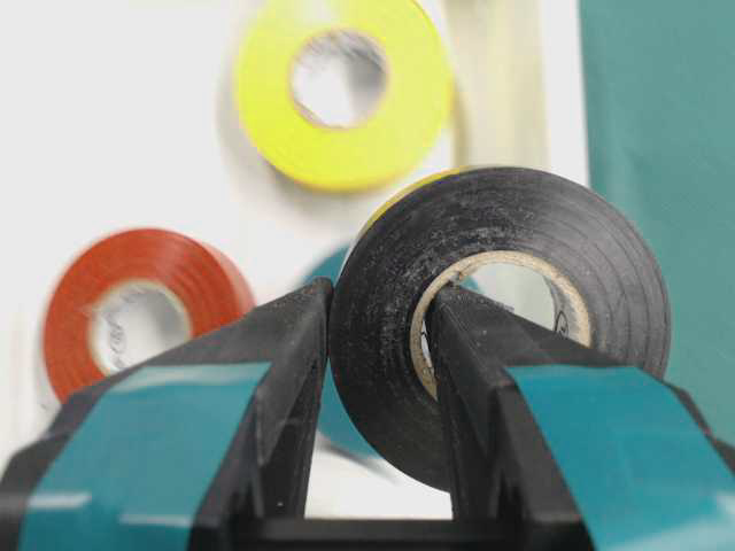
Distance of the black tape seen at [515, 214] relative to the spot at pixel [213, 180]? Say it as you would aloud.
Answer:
Sixteen centimetres
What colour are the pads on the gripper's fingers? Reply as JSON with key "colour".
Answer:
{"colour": "teal"}
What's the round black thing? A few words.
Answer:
a roll of tape
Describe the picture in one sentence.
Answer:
A gripper with teal pads on its black fingers is at a roll of black tape, with yellow, red and blue rolls lying on a white surface below.
